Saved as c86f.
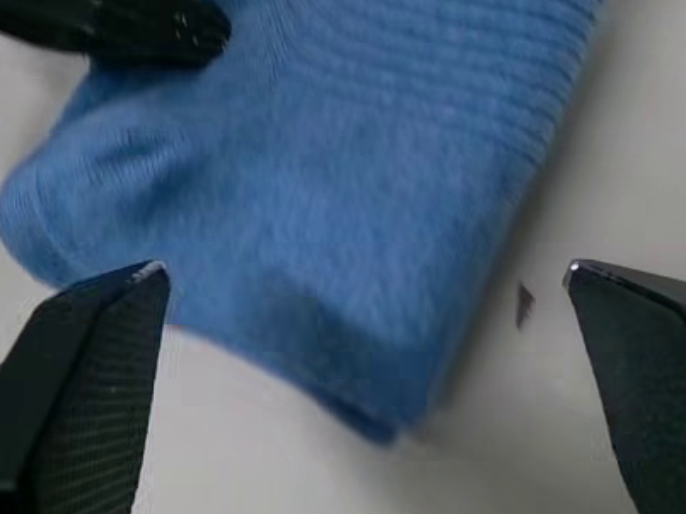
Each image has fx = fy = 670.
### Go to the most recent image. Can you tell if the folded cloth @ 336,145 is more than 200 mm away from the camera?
no

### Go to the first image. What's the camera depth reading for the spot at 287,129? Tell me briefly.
Looks like 133 mm.

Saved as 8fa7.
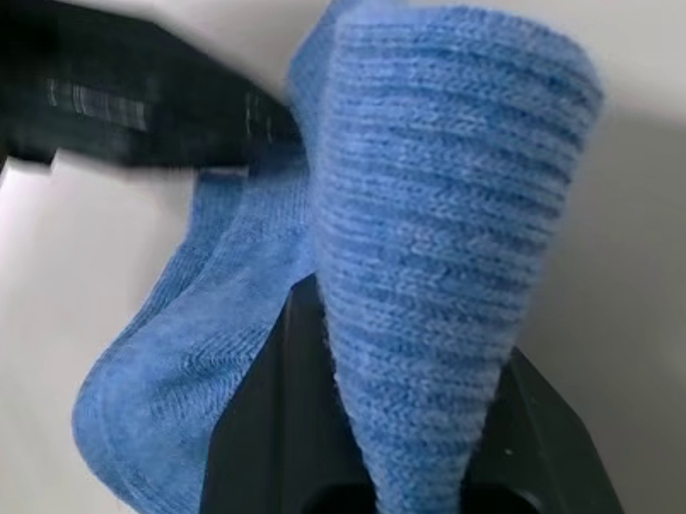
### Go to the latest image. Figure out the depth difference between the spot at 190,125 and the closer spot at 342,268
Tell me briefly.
Roughly 61 mm.

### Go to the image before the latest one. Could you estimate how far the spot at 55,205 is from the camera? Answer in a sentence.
I'd say 149 mm.

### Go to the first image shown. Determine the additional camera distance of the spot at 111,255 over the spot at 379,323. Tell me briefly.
37 mm more distance.

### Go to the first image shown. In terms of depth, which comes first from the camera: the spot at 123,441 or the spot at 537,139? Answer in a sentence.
The spot at 123,441 is the nearer one.

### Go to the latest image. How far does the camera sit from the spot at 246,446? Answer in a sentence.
That's 62 mm.

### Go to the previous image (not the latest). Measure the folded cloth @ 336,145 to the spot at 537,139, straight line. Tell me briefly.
Straight line: 37 mm.

